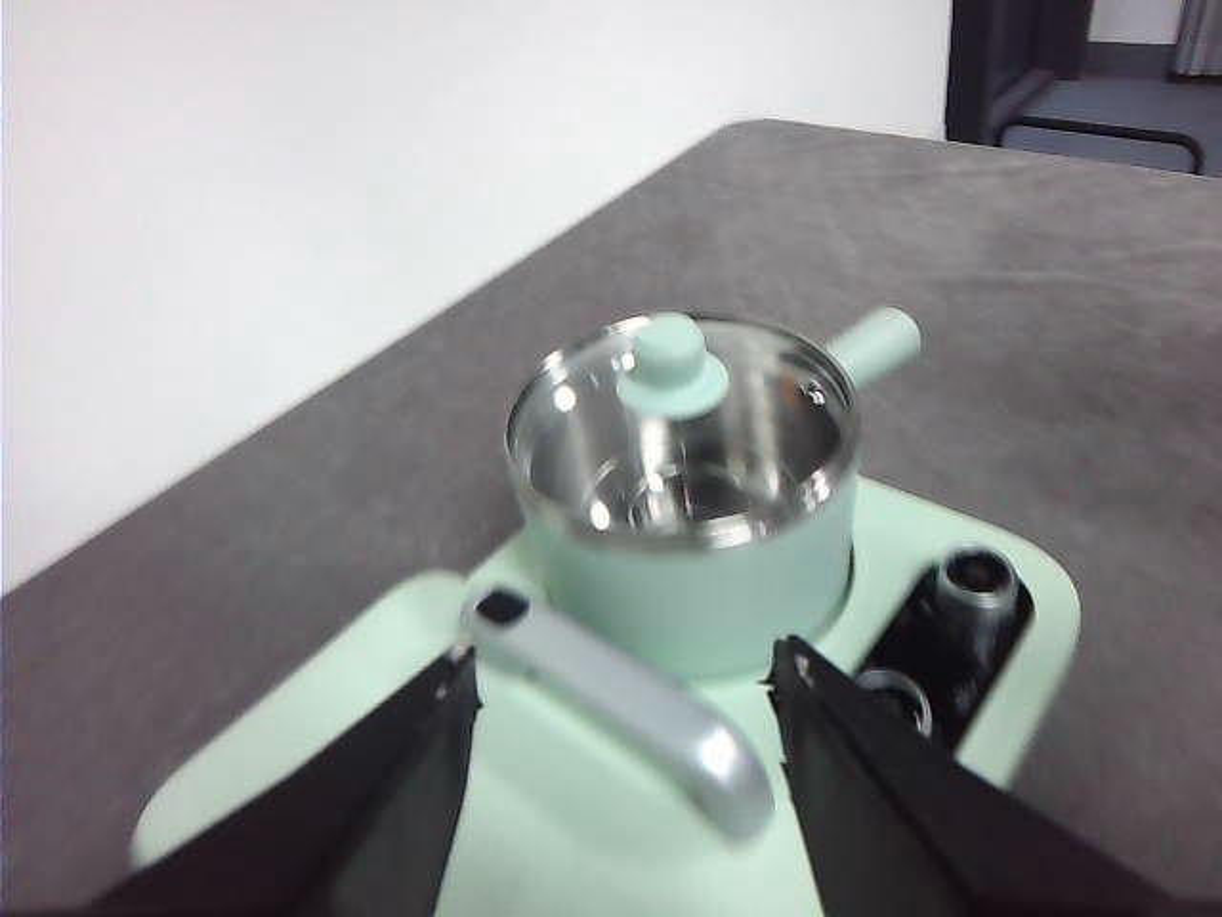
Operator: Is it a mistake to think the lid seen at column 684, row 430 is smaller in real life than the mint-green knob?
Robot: yes
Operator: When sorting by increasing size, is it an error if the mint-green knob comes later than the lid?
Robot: yes
